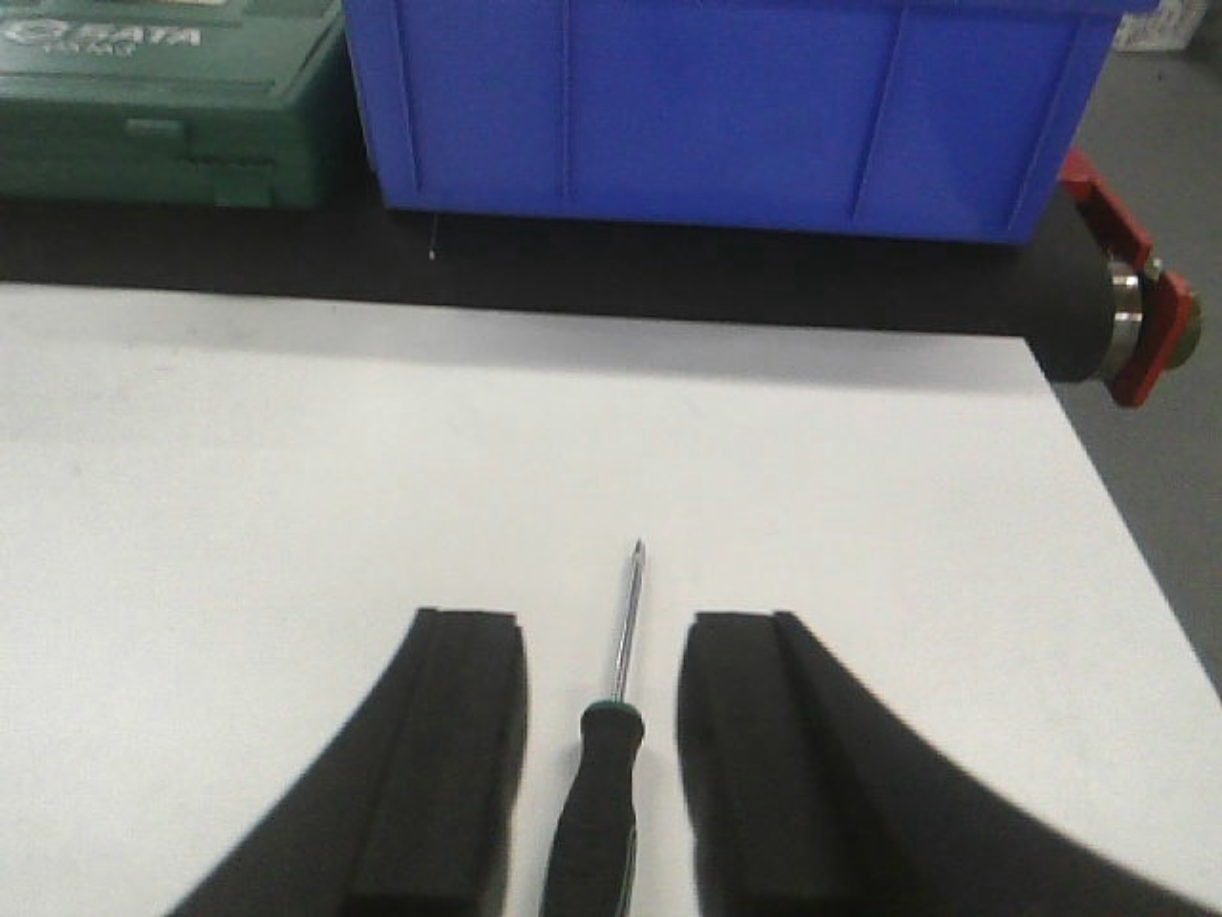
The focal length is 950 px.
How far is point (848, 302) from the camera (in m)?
0.623
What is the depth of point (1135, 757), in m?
0.388
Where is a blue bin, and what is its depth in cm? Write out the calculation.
Location: (825, 115)
Opposite edges: (365, 121), (1077, 121)
Size in the image = 1077 - 365 = 712 px
Actual size ≈ 43.8 cm
Depth = focal length × actual size / size in the image = 950 × 43.8 / 712 = 58.4 cm
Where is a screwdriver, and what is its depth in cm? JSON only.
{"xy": [592, 860], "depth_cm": 31.8}
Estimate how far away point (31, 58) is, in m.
0.643
